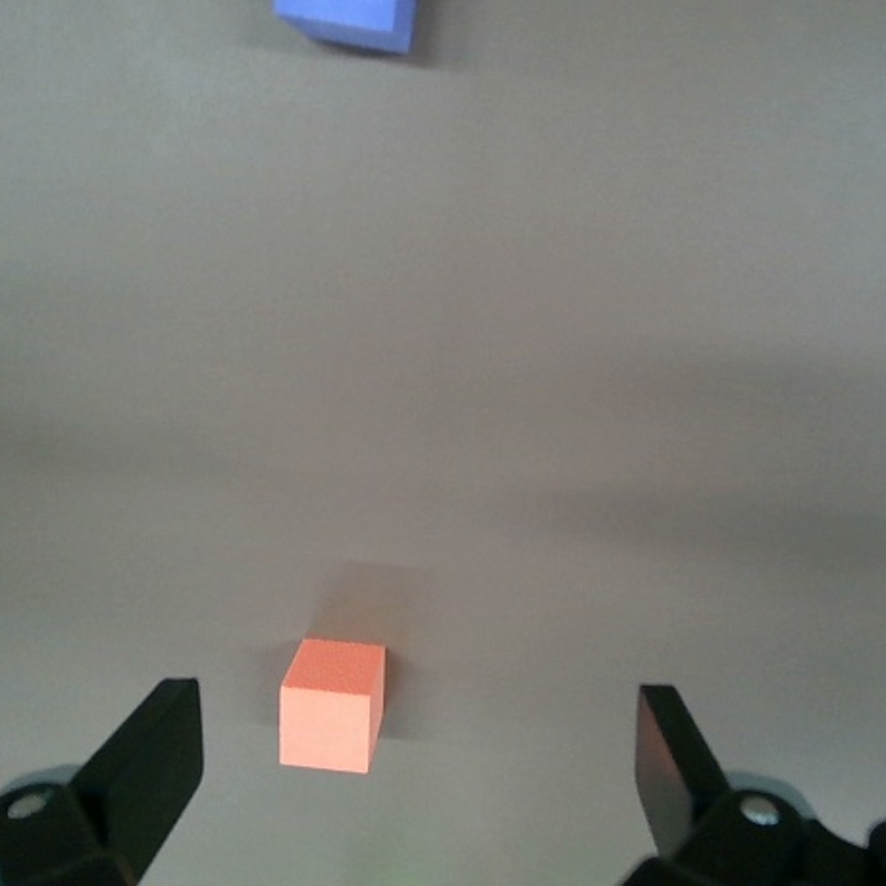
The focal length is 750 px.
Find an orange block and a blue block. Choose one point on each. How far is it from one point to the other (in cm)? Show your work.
Orange block: at (330, 707), depth ≈ 48.8 cm
Blue block: at (339, 0), depth ≈ 36.4 cm
Difference across the image ≈ 39.5 cm
Depth difference = 48.8 - 36.4 = 12.4 cm
Straight-line distance = √(difference across the image² + depth difference²) = √(39.5² + 12.4²) = 41.4 cm
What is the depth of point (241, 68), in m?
0.427
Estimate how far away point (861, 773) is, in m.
0.556
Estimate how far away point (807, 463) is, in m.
0.485
